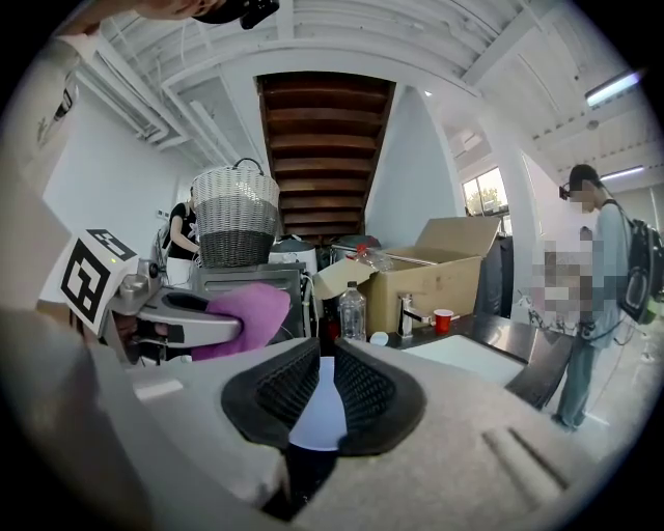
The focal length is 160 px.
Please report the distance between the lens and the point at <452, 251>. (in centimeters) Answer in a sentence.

The z-distance from the camera to the point at <452, 251> is 74.0 cm.

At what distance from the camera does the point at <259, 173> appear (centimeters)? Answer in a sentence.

The camera sees the point at <259, 173> at a depth of 59.4 cm.

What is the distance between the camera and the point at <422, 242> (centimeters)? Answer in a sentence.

The range from the camera to the point at <422, 242> is 102.1 cm.

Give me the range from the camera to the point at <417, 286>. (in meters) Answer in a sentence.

The point at <417, 286> appears at a camera distance of 0.555 m.

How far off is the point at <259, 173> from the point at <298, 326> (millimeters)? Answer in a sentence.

The estimated distance from the point at <259, 173> to the point at <298, 326> is 687 mm.

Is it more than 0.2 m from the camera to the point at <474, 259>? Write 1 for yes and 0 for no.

1

